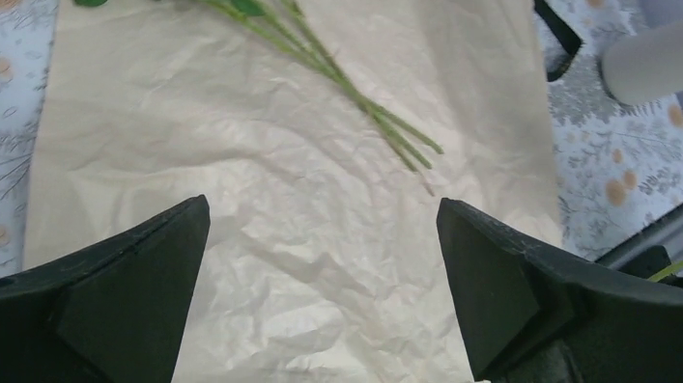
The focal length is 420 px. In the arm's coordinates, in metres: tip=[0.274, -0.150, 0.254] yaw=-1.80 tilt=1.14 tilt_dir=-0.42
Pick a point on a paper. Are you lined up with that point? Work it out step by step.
Paper: pixel (186, 114)
Going straight down, the gripper lands at: (225, 233)
Offset right in the picture ≈ -0.040 m
Offset up in the picture ≈ 0.104 m
Picture right, in the arm's axes = (cos(yaw), sin(yaw)) = (cos(-1.80), sin(-1.80)) = (-0.227, -0.974)
Picture up, in the arm's axes = (-sin(yaw), cos(yaw)) = (0.974, -0.227)
Move = offset right × picture right + offset up × picture up = -0.040 × (-0.227, -0.974) + 0.104 × (0.974, -0.227) = (0.110, 0.015) m
New position = tip + move = (0.274, -0.150) + (0.110, 0.015) = (0.384, -0.135) m
Distance to move = √(0.110² + 0.015²) = 0.111 m
Lined up (within 0.02 m)? 0.111 ≥ 0.02, so no
